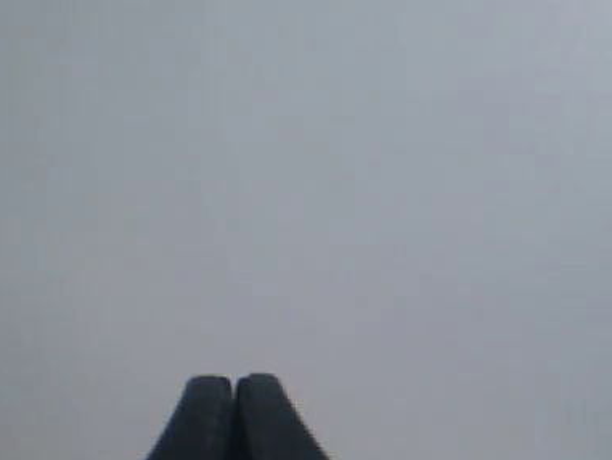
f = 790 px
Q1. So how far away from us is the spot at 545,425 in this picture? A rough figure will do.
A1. 70 cm

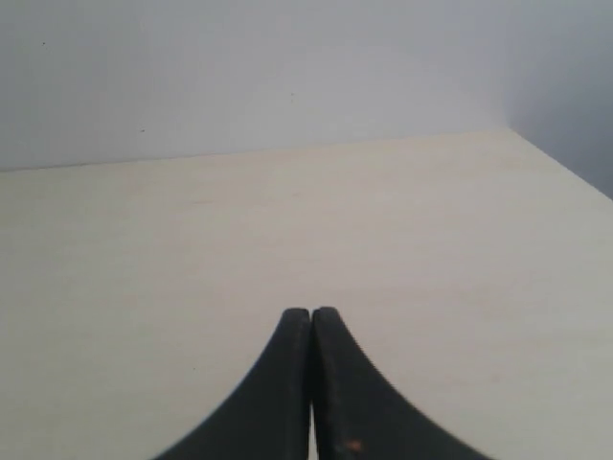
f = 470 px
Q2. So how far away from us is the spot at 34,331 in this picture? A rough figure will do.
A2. 39 cm

